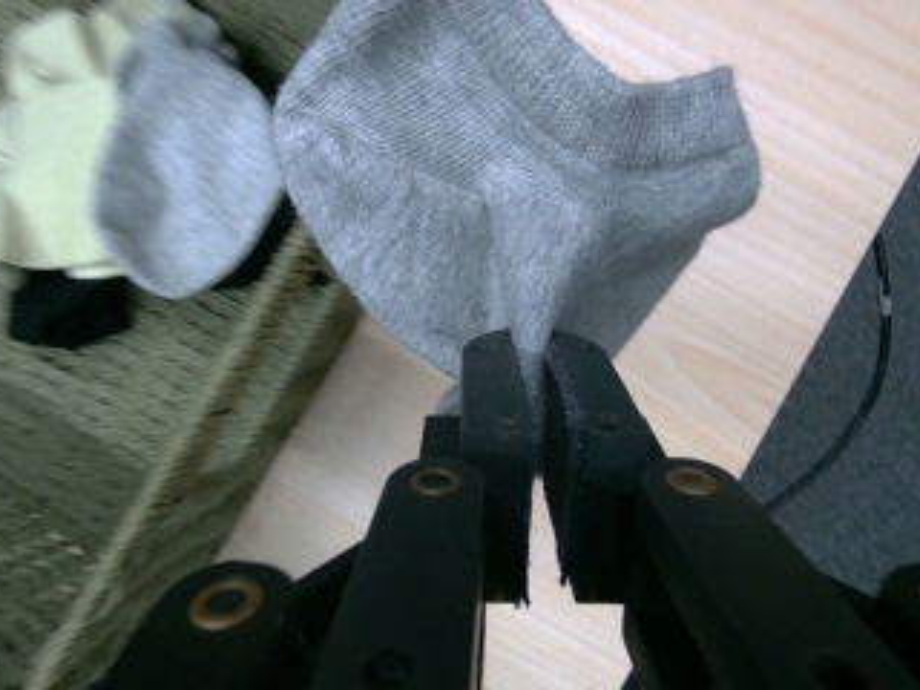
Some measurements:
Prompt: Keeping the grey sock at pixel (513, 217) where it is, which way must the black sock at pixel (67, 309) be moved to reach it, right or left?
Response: right

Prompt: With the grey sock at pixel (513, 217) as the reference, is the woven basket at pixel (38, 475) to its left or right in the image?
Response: left

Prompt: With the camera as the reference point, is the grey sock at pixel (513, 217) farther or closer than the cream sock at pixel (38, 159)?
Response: closer

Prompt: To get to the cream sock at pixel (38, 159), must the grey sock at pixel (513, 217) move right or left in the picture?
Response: left

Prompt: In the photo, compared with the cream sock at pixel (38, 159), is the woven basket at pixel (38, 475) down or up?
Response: down

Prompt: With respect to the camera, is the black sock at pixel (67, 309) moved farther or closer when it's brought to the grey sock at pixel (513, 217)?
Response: closer

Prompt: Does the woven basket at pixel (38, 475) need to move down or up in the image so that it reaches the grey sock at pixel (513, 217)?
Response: up

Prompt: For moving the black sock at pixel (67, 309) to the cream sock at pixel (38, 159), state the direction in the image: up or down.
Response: up

